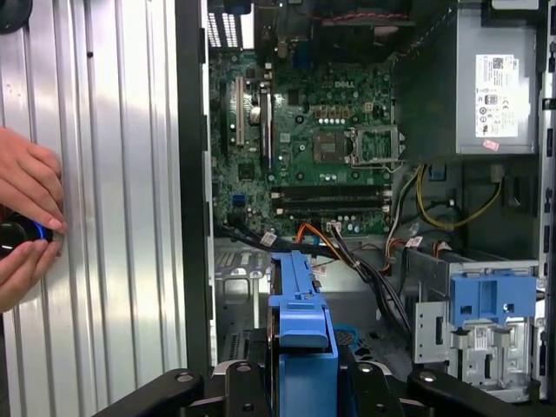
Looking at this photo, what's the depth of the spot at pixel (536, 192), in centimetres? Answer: 33.0 centimetres
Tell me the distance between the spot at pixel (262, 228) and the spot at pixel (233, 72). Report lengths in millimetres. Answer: 210 millimetres
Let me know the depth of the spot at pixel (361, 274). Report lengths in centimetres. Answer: 41.6 centimetres
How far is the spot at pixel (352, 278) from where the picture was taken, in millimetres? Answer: 497 millimetres
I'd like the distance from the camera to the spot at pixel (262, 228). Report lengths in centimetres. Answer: 46.3 centimetres
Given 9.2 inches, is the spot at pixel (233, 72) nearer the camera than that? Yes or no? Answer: No
